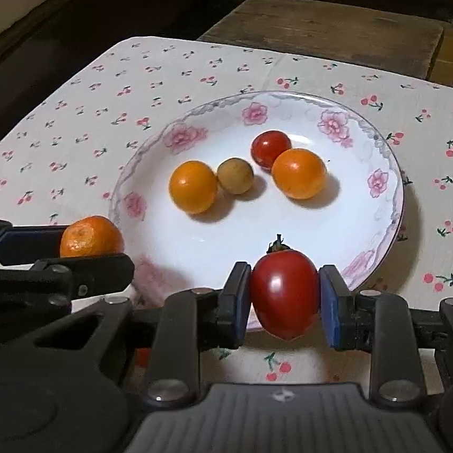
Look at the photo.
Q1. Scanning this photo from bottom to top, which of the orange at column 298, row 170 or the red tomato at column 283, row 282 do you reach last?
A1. the orange

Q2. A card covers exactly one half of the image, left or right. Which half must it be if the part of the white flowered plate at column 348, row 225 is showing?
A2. left

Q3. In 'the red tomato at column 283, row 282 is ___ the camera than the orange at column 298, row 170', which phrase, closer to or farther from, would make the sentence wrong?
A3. farther from

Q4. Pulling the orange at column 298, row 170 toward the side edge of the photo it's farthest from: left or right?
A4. left

